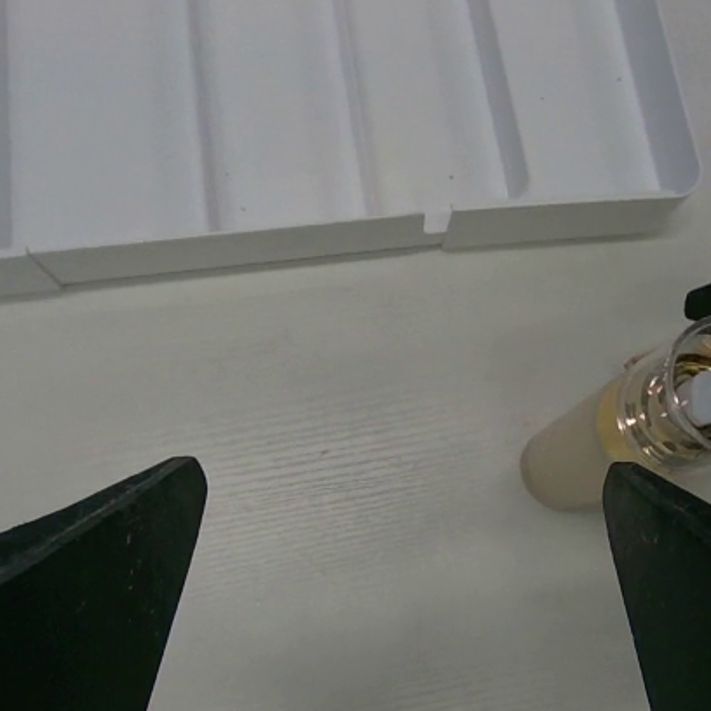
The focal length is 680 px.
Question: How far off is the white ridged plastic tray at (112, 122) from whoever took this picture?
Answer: Around 35.5 cm.

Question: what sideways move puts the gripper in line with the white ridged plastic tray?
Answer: 16.2 cm to the left or so.

